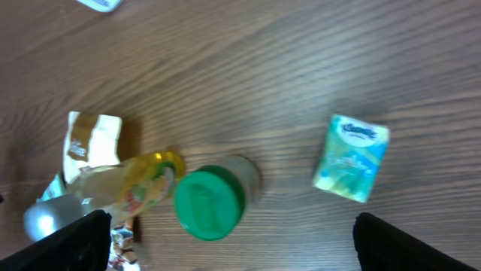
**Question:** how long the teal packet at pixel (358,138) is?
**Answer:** About 7.1 centimeters

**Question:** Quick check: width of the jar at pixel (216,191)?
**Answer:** About 5.9 centimeters

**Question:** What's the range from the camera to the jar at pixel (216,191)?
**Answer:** About 21.4 centimeters

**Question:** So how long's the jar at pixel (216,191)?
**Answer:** About 9.6 centimeters

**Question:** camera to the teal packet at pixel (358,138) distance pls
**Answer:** About 22.2 centimeters

